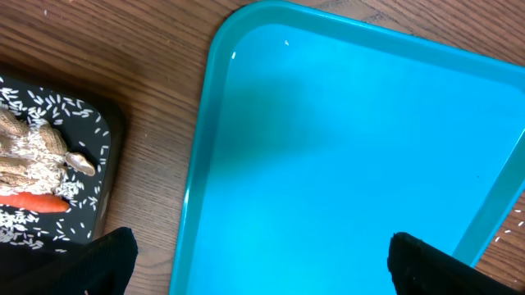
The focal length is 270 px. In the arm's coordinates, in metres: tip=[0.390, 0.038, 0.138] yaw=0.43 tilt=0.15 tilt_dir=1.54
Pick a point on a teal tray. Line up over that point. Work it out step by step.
Teal tray: at (358, 144)
Going straight down, the gripper lands at: (251, 135)
Error right in the image ≈ 0.096 m
Error up in the image ≈ -0.010 m
Image right, in the arm's axes = (cos(yaw), sin(yaw)) = (cos(0.43), sin(0.43)) = (0.909, 0.417)
Image up, in the arm's axes = (-sin(yaw), cos(yaw)) = (-0.417, 0.909)
Move = error right * image right + error up * image up = 0.096 * (0.909, 0.417) + (-0.010) * (-0.417, 0.909) = (0.091, 0.031) m
Target = tip + move = (0.390, 0.038) + (0.091, 0.031) = (0.481, 0.069) m
Distance to move = sqrt(0.091^2 + 0.031^2) = 0.096 m
Lined up already (within 0.02 m)? 0.096 >= 0.02, so no
